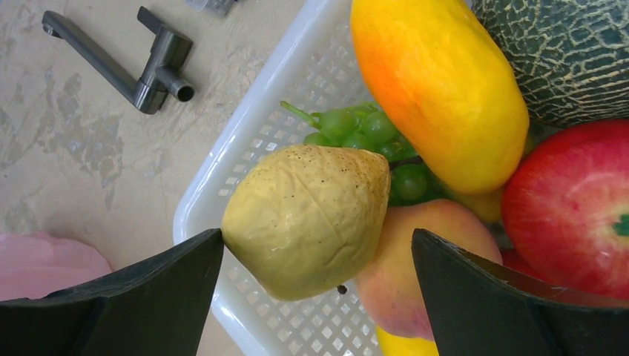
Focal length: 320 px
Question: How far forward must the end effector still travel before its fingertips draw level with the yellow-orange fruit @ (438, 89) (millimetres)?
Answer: 30 millimetres

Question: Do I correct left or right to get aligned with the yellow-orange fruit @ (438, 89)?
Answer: Right

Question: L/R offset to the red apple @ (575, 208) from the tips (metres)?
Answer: 0.097 metres right

